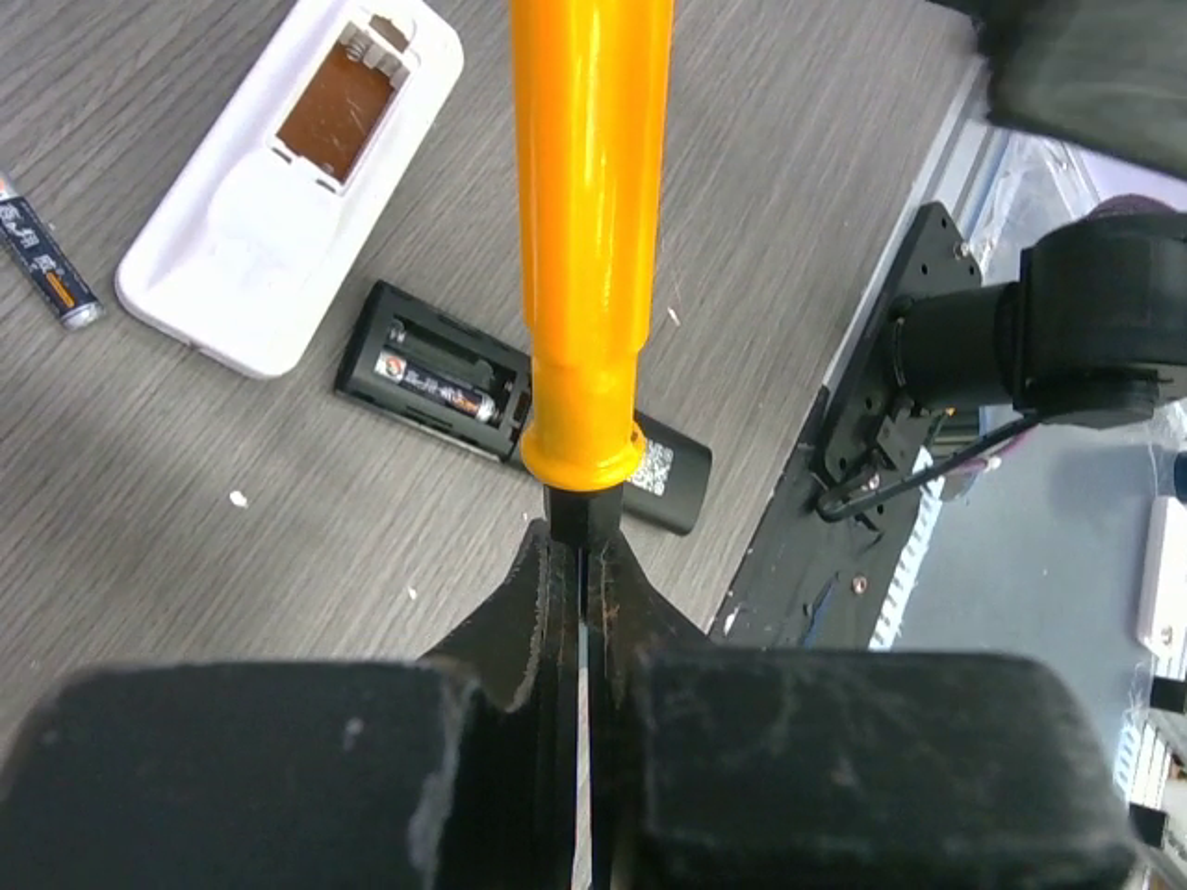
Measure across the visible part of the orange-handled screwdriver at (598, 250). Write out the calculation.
Real size ≈ 1.7 cm
Endpoints: (522, 250), (657, 250)
Size in pixels = 657 - 522 = 135 px
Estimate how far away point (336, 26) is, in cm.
21.0
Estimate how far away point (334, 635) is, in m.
0.224
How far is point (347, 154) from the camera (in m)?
0.218
